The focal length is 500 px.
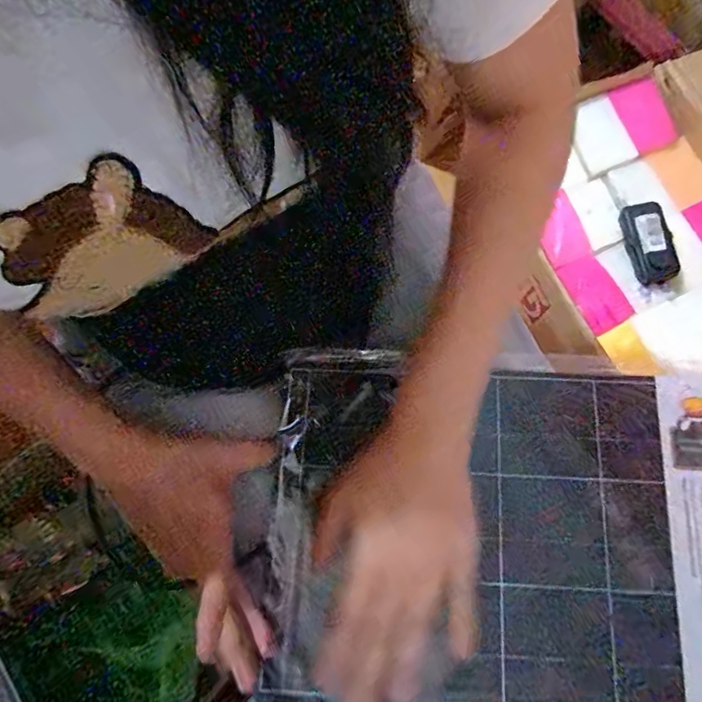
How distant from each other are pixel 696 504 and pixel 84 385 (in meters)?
0.400

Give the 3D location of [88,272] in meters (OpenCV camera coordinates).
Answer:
(-0.116, -0.035, 0.230)

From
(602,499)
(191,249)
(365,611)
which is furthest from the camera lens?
(602,499)

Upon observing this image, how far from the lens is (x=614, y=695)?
28.6cm

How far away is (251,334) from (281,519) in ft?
0.419

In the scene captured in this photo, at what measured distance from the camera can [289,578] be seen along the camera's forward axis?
31.9cm

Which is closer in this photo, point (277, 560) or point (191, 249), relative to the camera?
point (191, 249)

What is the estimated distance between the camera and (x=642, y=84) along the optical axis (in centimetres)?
66.9

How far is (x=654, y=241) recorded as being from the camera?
0.604 metres

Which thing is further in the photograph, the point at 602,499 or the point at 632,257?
the point at 632,257

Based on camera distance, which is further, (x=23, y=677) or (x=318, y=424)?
(x=23, y=677)

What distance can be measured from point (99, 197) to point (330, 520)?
0.209 metres

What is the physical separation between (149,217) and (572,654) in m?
0.331

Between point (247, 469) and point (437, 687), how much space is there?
0.173 meters

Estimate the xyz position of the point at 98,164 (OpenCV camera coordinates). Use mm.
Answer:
(-97, -72, 199)

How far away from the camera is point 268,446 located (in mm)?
349

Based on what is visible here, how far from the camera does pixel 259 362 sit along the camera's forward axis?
36.1cm

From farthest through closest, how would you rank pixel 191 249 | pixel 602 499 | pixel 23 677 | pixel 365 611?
1. pixel 23 677
2. pixel 602 499
3. pixel 365 611
4. pixel 191 249

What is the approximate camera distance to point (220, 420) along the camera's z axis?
0.354 m

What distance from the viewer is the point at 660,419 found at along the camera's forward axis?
32.2 centimetres

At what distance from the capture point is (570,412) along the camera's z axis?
332 mm

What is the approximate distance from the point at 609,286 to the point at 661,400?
1.109 feet

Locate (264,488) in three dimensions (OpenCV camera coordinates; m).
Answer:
(-0.057, 0.091, 0.340)
